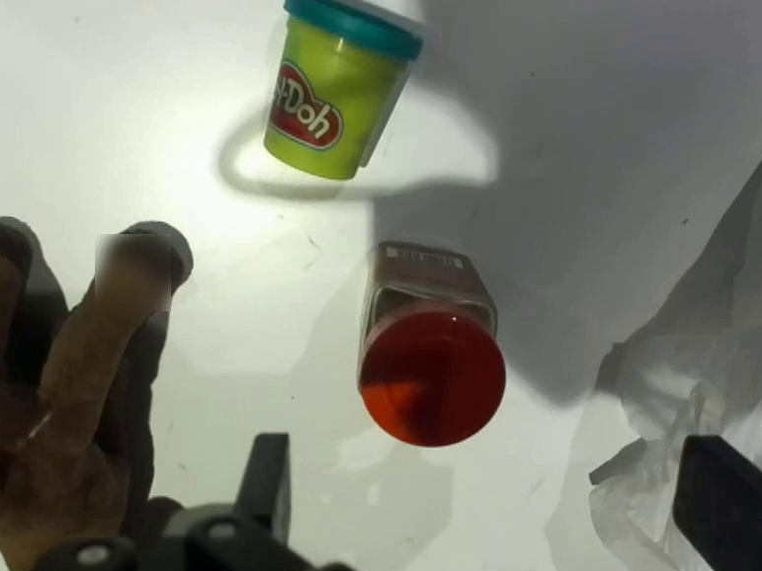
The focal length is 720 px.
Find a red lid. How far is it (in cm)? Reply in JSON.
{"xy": [432, 364], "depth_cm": 21.2}
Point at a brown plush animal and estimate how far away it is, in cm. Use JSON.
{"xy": [42, 426], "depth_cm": 26.5}
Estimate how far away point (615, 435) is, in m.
0.340
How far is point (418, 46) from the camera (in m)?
0.255
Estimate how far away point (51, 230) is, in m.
0.315
